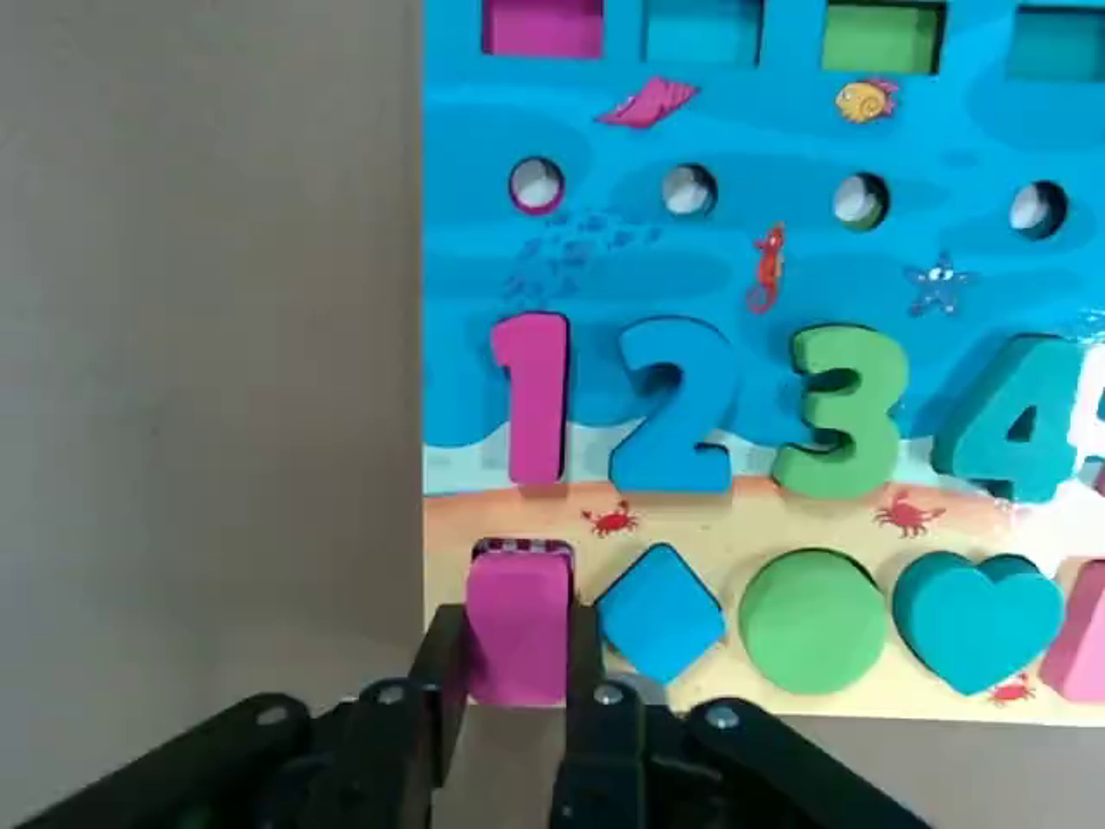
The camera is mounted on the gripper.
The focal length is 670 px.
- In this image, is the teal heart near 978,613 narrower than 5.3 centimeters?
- Yes.
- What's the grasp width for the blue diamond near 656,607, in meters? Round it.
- 0.03 meters.
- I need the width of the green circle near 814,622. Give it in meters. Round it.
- 0.04 meters.
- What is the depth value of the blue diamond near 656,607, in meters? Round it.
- 0.15 meters.
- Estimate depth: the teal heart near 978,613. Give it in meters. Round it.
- 0.15 meters.
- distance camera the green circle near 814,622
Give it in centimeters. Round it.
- 15 centimeters.
